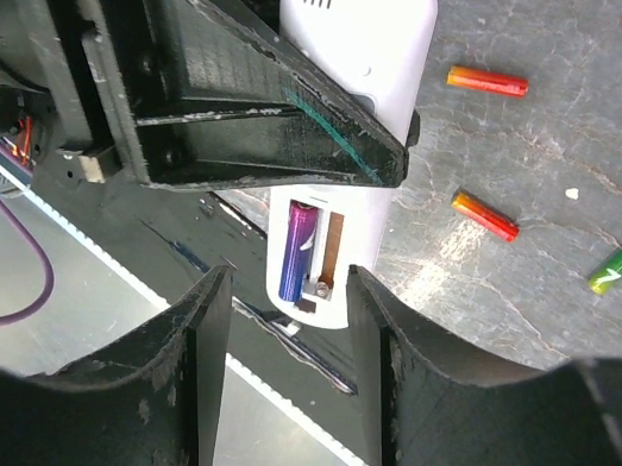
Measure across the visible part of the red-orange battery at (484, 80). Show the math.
True size ~ 4.3 cm
Opposite edges: (449, 74), (527, 89)
Size in pixels = sqrt((527 - 449)**2 + (89 - 74)**2) = 79 px
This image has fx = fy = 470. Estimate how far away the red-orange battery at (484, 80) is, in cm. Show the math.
Depth = focal length * true size / size in pixels = 470 * 4.3 / 79 = 25.6 cm
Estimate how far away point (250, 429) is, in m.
0.424
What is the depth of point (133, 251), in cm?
40.9
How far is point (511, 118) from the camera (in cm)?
26.9
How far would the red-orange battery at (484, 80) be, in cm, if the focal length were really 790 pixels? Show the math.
Depth = focal length * true size / size in pixels = 790 * 4.3 / 79 = 43.0 cm
